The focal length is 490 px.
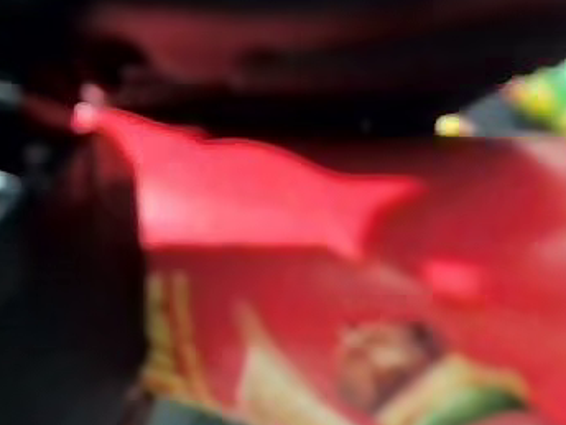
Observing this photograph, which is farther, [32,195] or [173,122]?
[173,122]

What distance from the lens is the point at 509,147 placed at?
81 millimetres

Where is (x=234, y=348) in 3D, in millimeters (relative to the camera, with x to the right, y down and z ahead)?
(-8, 23, 85)

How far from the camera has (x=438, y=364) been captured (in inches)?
2.83

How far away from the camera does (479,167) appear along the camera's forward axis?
0.079m

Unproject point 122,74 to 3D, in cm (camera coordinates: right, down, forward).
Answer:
(-2.0, -1.7, 6.5)

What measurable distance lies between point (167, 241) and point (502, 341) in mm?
56

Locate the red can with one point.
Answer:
(542, 317)

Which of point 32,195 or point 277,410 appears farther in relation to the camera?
point 277,410

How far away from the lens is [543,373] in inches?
2.61

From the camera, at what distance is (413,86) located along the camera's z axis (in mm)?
64

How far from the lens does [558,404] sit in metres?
0.066

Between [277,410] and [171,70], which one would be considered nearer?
[171,70]

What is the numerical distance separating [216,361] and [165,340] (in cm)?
1.0

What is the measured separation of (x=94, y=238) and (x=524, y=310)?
6.1 cm

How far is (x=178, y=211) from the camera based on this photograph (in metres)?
0.088

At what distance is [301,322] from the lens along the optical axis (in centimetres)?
7.9
